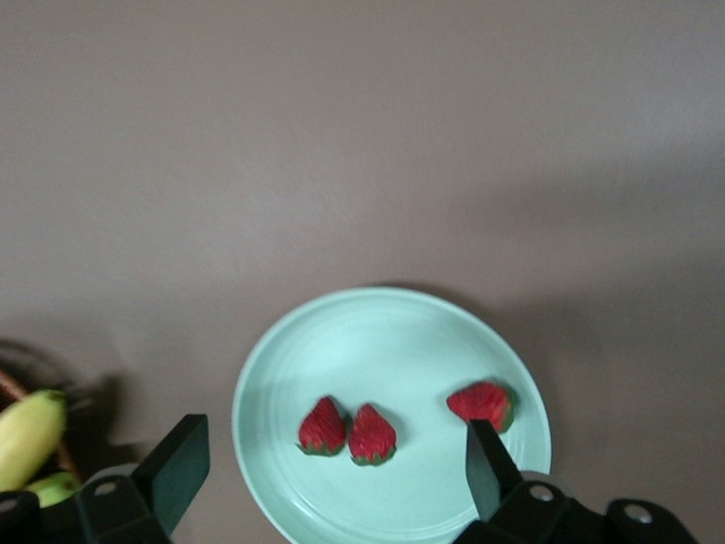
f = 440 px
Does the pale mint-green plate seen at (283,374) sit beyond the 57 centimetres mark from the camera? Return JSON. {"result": false}
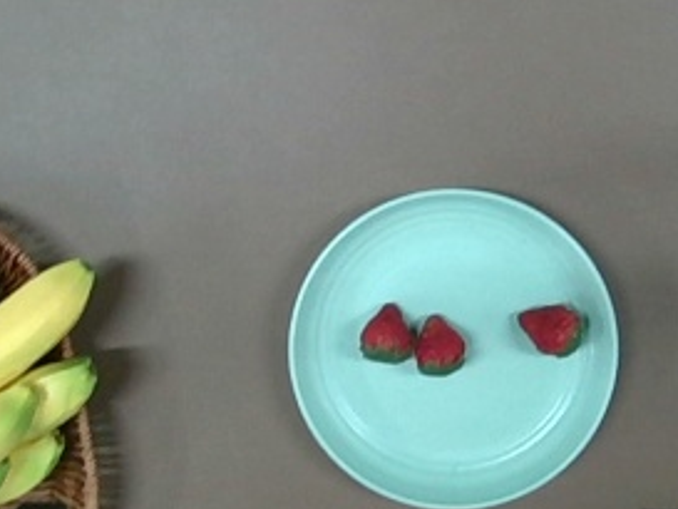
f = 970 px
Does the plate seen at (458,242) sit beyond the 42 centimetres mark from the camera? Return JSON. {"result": true}
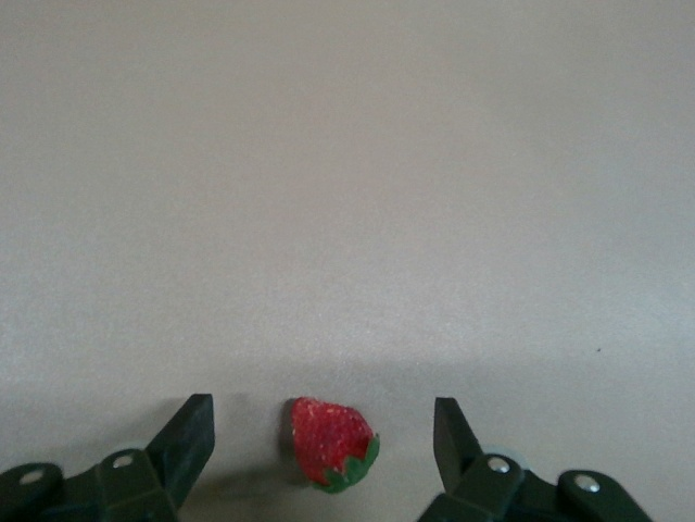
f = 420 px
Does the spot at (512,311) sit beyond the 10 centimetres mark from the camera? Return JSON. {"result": true}
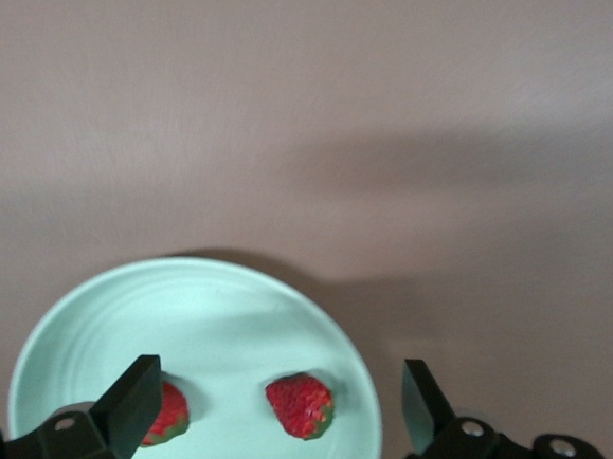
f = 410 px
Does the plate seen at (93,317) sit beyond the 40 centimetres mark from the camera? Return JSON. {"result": false}
